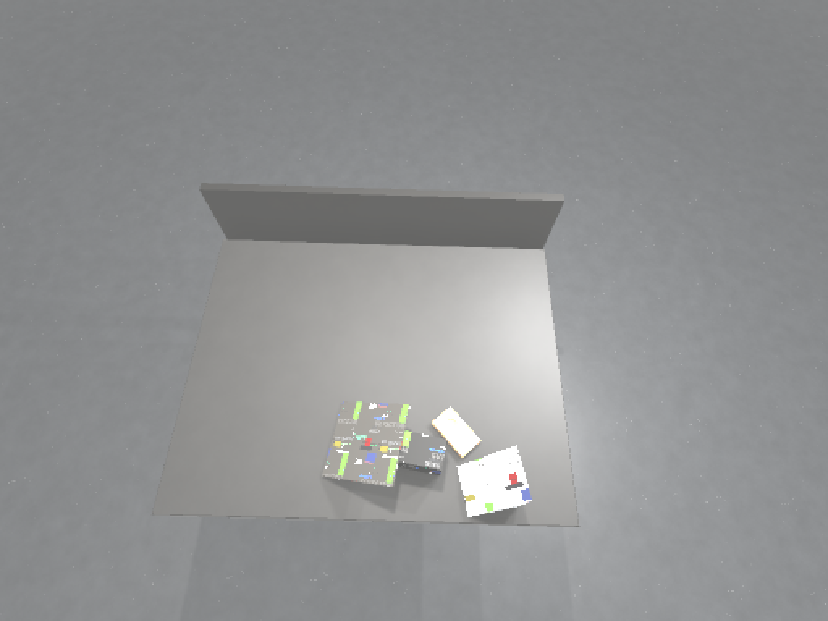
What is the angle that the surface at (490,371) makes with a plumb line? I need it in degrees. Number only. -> 90
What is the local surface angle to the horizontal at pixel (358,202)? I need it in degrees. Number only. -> 89
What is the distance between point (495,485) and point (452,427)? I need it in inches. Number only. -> 6.0
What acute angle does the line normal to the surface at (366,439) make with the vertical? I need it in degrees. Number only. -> 29
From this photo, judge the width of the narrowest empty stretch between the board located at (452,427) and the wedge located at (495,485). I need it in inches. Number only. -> 0.6
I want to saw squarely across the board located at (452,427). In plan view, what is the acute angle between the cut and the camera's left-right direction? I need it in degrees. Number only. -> 42
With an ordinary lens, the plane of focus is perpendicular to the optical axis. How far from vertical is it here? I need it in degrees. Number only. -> 63
